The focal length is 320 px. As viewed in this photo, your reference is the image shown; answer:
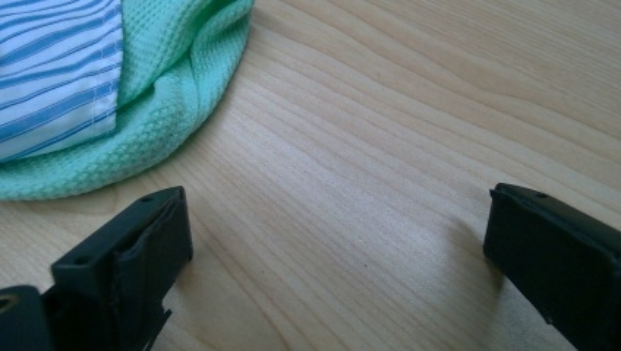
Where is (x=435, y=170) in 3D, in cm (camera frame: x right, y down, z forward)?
(4.3, -0.2, 11.0)

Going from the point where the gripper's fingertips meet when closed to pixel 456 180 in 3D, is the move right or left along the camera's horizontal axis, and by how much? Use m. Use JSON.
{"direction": "right", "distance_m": 0.041}

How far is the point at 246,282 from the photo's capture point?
9.3 centimetres

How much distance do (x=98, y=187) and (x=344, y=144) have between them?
8.4cm

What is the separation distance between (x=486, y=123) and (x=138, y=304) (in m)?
0.124

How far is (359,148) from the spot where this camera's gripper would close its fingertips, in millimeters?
19

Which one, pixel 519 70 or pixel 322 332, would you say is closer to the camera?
pixel 322 332

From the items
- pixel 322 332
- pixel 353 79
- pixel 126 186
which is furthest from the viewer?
pixel 353 79

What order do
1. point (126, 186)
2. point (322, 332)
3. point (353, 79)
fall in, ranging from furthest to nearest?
point (353, 79), point (126, 186), point (322, 332)

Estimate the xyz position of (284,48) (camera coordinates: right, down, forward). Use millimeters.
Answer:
(-11, -55, 138)

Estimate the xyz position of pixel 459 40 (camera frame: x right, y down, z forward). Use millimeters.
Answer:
(66, -60, 140)

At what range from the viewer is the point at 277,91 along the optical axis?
0.127m

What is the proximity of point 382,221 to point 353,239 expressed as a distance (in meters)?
0.011

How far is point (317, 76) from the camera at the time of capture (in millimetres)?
130

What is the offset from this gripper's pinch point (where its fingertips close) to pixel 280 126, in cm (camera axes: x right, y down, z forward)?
(-2.0, -2.5, 0.6)

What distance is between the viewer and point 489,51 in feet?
0.448

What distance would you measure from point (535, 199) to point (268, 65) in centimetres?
10.6

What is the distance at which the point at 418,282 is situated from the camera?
0.093 meters

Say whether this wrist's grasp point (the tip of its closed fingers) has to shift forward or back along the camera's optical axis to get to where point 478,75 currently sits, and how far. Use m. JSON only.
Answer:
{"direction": "forward", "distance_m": 0.018}

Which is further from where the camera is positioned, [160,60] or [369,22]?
[369,22]

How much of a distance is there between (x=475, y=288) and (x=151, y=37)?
139mm

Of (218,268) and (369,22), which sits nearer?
(218,268)

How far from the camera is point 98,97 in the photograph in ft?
0.354

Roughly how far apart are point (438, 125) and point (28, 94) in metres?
0.140

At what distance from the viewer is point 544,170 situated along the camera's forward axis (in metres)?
0.110

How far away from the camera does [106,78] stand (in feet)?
0.363

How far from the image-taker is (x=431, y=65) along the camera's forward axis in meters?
0.133
